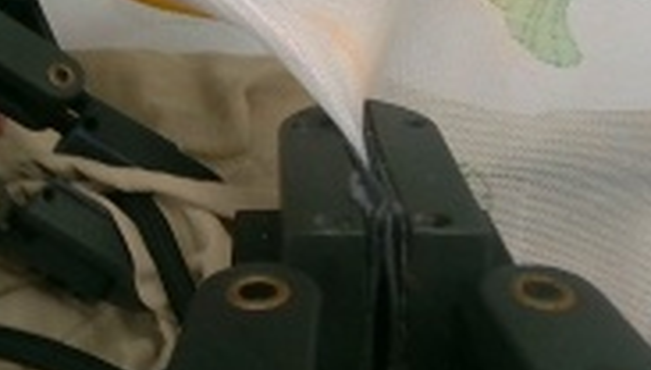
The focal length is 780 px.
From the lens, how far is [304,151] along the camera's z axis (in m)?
0.106

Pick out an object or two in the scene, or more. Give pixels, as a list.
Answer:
- mesh bag (528, 1)

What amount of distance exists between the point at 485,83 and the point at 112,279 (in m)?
0.128

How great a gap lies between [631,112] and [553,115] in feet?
0.088

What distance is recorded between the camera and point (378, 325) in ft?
0.283

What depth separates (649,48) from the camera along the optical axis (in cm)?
25.2

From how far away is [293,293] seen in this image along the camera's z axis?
0.074 m

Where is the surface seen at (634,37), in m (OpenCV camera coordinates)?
(0.100, -0.048, 0.253)

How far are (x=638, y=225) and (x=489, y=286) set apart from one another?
16.3 cm

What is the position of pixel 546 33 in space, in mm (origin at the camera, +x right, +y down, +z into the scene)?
(69, -48, 243)

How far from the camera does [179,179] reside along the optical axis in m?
0.163

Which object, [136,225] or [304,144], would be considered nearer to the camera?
[304,144]

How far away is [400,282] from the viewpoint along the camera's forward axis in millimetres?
83

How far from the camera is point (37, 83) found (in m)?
0.143

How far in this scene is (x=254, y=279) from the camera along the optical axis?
75 millimetres

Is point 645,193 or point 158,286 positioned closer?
point 158,286

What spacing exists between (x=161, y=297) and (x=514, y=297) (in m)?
0.098

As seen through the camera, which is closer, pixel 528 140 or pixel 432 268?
pixel 432 268
